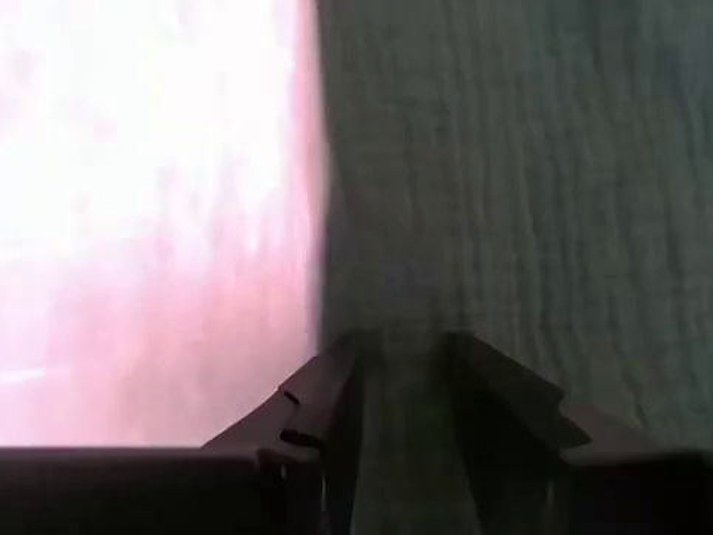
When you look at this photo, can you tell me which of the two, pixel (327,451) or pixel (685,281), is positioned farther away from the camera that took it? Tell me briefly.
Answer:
Pixel (685,281) sits farther back.
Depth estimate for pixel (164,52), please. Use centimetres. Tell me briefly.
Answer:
It's about 12.3 cm away.
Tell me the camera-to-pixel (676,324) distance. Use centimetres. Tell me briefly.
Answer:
It's 10.1 cm away.
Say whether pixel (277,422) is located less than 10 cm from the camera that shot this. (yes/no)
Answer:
Yes
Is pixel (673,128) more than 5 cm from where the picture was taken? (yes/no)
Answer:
Yes
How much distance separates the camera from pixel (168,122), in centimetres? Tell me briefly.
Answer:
Its depth is about 12.1 cm.
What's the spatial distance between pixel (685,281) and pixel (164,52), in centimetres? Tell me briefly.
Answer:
I get 13.4 cm.
